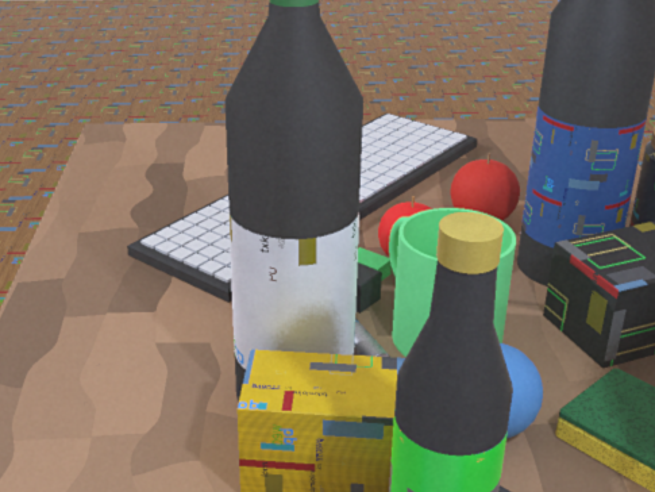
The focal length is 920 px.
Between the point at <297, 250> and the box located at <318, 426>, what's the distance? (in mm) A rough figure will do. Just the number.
110
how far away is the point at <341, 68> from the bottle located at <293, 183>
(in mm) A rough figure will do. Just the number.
76
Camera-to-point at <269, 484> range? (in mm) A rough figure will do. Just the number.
592
